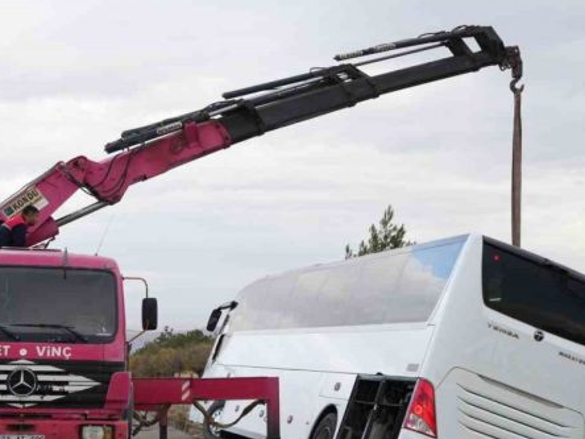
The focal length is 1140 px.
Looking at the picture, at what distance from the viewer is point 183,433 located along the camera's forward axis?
27.1 m

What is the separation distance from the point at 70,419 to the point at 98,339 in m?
0.92

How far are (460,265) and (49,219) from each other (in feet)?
21.3

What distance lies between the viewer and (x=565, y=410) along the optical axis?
12920mm

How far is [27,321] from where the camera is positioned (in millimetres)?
12560

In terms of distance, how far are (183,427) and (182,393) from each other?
44.6 feet

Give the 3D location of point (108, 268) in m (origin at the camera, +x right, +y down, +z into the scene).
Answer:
(-2.14, 0.57, 13.26)

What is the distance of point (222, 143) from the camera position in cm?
1739

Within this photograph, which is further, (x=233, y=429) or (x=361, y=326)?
(x=233, y=429)

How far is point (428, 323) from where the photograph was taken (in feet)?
42.1

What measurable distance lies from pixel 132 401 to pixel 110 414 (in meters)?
1.84

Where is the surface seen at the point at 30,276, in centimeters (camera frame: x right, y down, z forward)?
(-297, 64, 1295)

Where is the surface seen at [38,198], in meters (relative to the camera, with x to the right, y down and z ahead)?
(-3.60, -0.30, 16.18)

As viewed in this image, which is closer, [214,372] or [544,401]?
[544,401]

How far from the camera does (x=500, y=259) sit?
13.0 metres

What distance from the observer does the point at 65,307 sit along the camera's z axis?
12.8 meters

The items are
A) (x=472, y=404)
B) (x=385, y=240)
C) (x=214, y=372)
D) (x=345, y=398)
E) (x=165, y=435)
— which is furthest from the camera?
(x=385, y=240)

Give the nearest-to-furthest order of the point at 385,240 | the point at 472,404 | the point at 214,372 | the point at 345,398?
1. the point at 472,404
2. the point at 345,398
3. the point at 214,372
4. the point at 385,240

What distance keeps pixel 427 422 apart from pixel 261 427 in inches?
267

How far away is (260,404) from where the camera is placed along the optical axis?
1738cm

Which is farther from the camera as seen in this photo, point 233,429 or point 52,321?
point 233,429

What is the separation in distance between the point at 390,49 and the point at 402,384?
6.61 m

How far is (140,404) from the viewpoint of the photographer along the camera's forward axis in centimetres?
1568
